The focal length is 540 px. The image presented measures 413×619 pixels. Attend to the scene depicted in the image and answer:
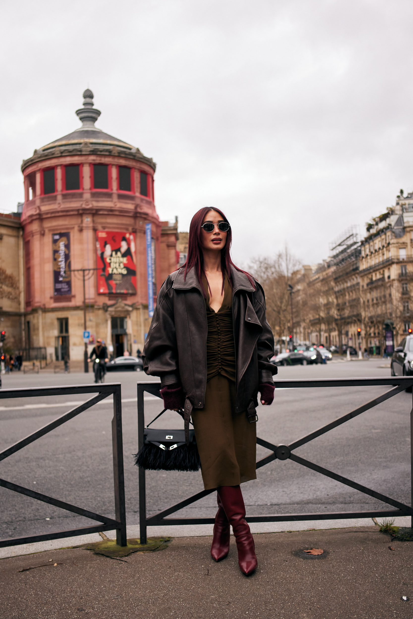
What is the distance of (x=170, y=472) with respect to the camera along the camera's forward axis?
6336 millimetres

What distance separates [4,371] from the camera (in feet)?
150

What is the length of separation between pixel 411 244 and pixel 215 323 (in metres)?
81.2

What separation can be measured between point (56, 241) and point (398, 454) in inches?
2138

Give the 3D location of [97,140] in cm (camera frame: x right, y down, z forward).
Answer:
(-1192, -1847, 5938)

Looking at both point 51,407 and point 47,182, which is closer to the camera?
point 51,407

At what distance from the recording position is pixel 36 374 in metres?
39.8

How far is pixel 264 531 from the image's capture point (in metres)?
3.63

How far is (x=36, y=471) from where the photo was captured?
6152 millimetres

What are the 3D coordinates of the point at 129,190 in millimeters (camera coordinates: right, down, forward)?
(-8277, -12829, 58500)

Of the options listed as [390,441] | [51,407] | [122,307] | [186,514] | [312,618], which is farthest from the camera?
[122,307]

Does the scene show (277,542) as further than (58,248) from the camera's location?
No

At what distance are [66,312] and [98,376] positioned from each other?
34.9 meters

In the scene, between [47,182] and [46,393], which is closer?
[46,393]

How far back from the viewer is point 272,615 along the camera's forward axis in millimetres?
2475

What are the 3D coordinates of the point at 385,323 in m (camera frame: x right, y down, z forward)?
(14.75, 1.13, 44.69)

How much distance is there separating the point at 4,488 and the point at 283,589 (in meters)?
4.18

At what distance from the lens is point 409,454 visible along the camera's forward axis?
6602 millimetres

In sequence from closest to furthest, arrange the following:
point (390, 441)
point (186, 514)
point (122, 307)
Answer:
point (186, 514) < point (390, 441) < point (122, 307)

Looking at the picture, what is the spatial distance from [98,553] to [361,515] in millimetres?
1708

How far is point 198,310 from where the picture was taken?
305 centimetres

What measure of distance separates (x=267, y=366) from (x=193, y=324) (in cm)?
49

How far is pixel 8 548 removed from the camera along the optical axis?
348 centimetres
